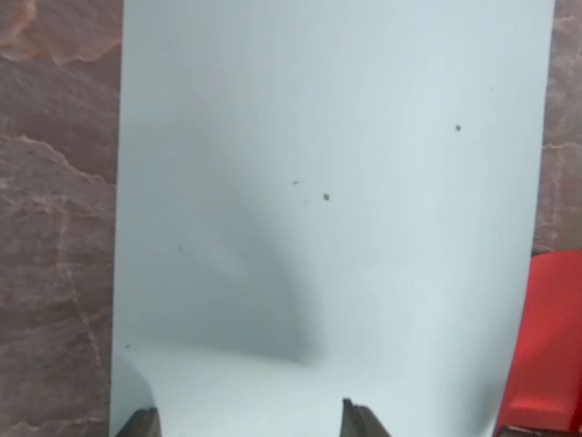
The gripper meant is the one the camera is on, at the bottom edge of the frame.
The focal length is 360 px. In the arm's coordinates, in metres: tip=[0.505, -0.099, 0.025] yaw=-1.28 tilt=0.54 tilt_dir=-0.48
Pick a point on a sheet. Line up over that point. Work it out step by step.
Sheet: at (326, 138)
Where the gripper would land: (230, 411)
Offset right in the image ~ 0.029 m
Offset up in the image ~ 0.074 m
Image right, in the arm's axes = (cos(yaw), sin(yaw)) = (cos(-1.28), sin(-1.28)) = (0.287, -0.958)
Image up, in the arm's axes = (-sin(yaw), cos(yaw)) = (0.958, 0.287)
Move = offset right * image right + offset up * image up = 0.029 * (0.287, -0.958) + 0.074 * (0.958, 0.287) = (0.079, -0.007) m
New position = tip + move = (0.505, -0.099) + (0.079, -0.007) = (0.584, -0.106) m
Length of the move = sqrt(0.079**2 + (-0.007)**2) = 0.079 m
Lined up before moving (within 0.02 m)? 0.079 >= 0.02, so no
